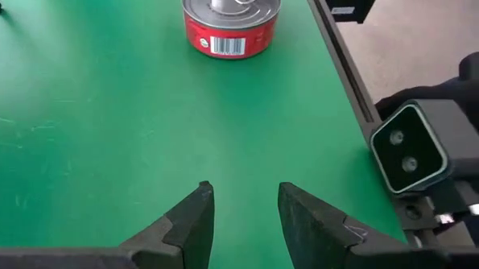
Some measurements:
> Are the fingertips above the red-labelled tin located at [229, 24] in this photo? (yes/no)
no
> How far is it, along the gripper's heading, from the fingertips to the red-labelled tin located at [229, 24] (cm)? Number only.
12.7
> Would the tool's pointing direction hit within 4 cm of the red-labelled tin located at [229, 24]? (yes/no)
no
